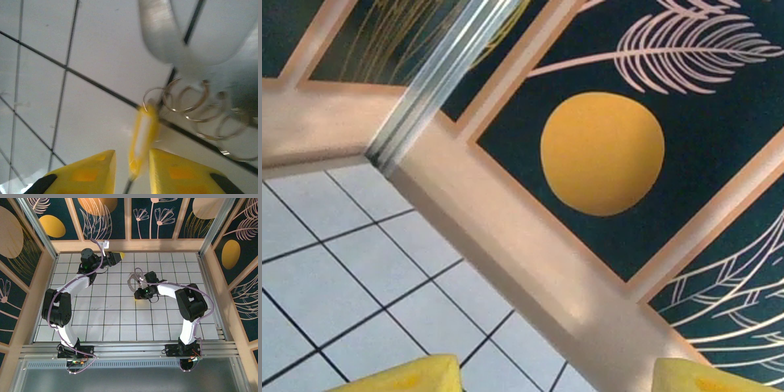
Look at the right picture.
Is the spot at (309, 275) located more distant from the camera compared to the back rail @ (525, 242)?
No
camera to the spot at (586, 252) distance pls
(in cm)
76.9 centimeters
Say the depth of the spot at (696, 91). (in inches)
26.8 inches
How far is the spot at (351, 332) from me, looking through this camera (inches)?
19.8 inches
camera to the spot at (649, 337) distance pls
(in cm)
75.9 centimeters
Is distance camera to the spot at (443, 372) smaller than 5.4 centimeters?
No
